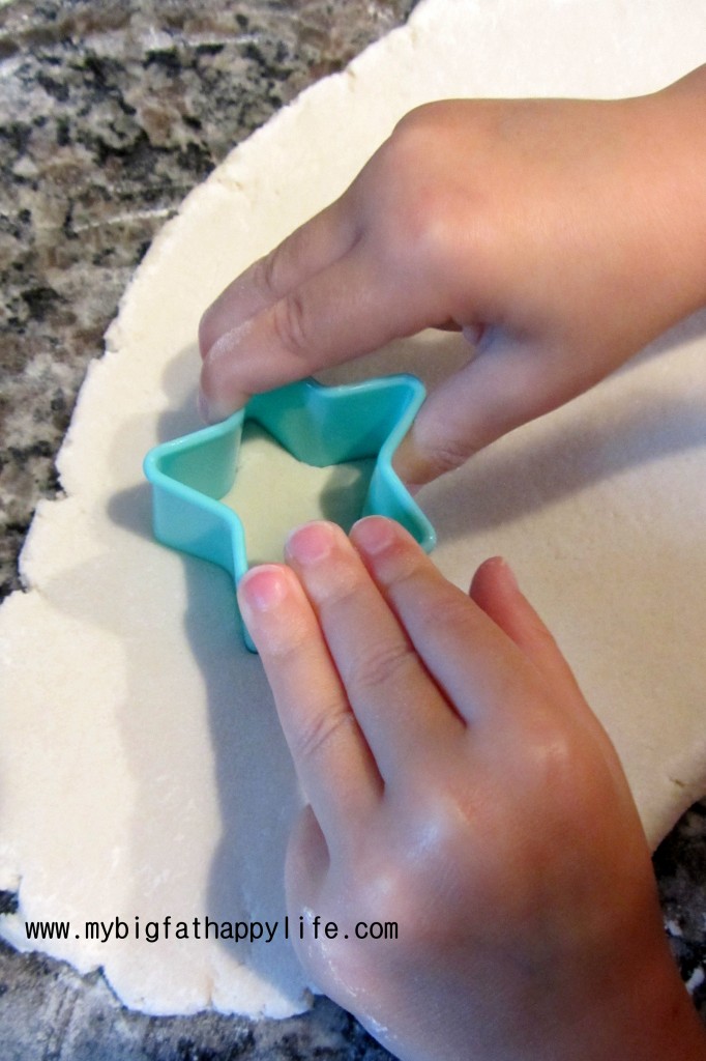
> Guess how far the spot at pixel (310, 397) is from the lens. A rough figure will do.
It's roughly 29 cm from the lens.
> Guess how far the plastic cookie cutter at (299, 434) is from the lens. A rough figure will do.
It's roughly 31 cm from the lens.
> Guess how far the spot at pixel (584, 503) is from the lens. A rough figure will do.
It's roughly 32 cm from the lens.
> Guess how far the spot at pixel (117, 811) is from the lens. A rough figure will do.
It's roughly 28 cm from the lens.
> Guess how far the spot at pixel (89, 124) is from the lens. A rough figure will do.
It's roughly 35 cm from the lens.
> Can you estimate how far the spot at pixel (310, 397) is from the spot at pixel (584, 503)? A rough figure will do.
Straight line: 7 cm.
